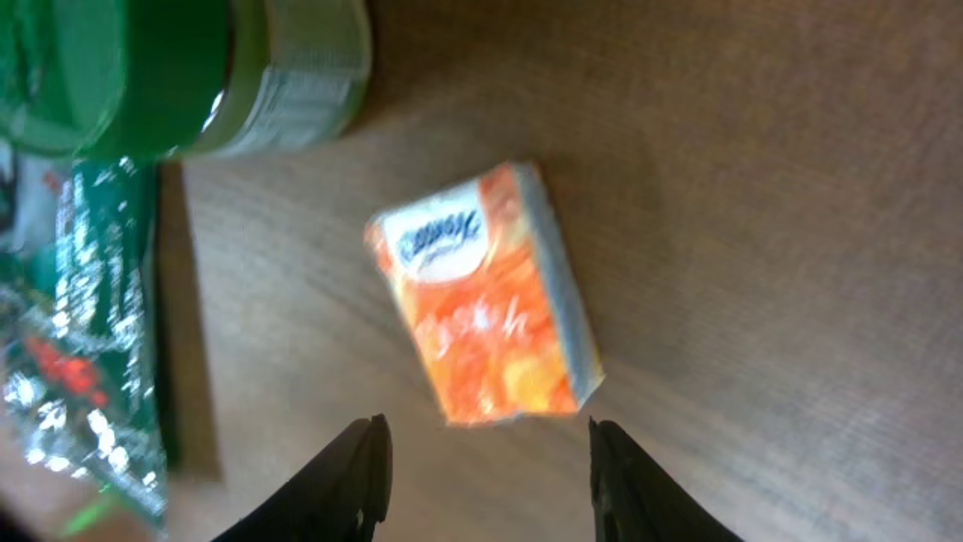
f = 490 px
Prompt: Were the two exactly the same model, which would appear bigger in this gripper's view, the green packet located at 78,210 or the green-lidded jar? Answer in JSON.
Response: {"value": "the green-lidded jar"}

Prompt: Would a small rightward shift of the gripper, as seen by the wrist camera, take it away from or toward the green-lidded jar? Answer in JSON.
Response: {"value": "away from"}

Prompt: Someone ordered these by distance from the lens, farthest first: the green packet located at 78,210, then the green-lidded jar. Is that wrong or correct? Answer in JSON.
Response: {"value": "correct"}

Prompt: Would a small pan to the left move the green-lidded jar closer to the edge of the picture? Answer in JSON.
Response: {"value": "no"}

